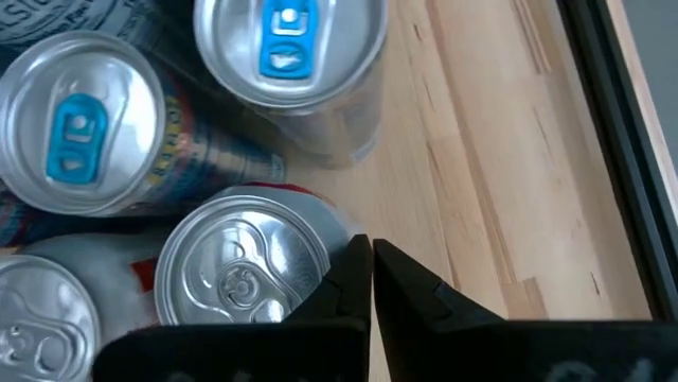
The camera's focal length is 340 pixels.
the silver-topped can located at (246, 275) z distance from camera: 10.1 centimeters
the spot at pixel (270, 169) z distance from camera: 19.5 centimeters
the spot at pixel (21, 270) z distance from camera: 10.6 centimeters
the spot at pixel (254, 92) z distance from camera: 9.3 centimeters
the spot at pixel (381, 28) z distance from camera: 9.1 centimeters
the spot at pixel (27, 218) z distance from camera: 11.6 centimeters
